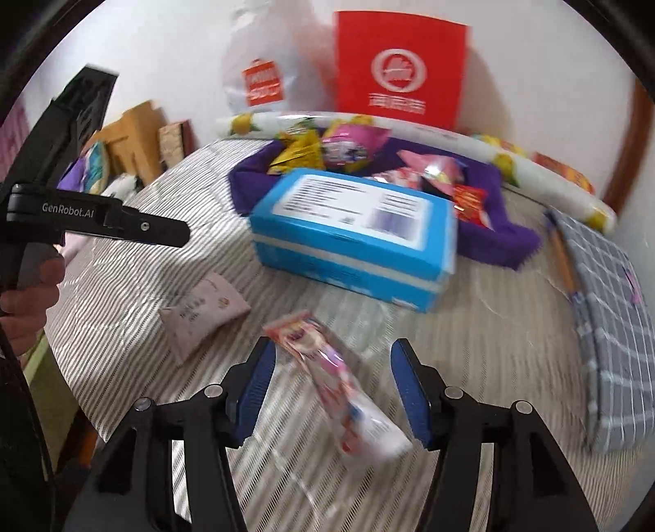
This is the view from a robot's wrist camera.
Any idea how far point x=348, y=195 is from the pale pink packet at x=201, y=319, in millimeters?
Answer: Estimated: 155 millimeters.
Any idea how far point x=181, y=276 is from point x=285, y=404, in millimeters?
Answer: Estimated: 164 millimeters.
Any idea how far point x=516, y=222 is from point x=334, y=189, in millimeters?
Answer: Estimated: 283 millimeters.
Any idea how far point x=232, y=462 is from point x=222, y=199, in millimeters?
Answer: Estimated: 308 millimeters.
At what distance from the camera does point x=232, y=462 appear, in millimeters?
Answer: It's about 122 millimeters away.
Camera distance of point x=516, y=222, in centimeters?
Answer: Around 29.1 centimeters.
